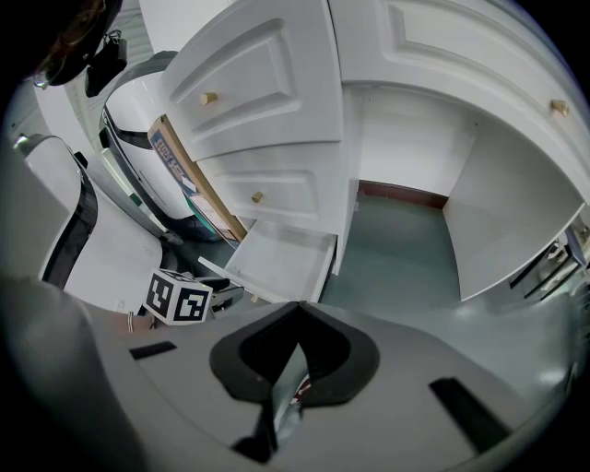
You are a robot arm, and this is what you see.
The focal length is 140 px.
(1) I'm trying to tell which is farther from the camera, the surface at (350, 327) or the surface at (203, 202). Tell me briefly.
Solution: The surface at (203, 202), it's more distant.
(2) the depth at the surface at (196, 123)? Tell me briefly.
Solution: Approximately 0.195 meters.
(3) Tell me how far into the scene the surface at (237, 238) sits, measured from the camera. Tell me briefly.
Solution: I'd estimate 0.581 meters.
